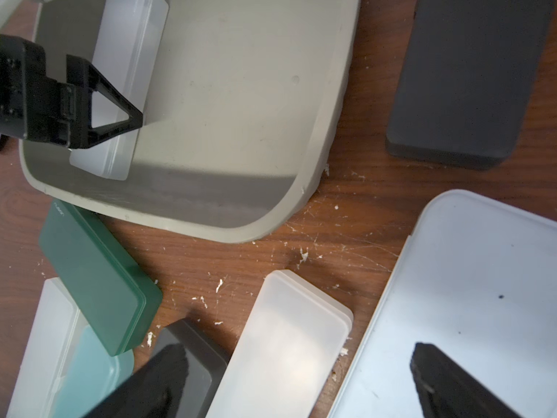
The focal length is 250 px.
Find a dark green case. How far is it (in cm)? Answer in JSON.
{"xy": [116, 295], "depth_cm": 24.5}
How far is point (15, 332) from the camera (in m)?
0.368
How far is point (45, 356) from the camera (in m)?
0.292
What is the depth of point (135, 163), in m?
0.274
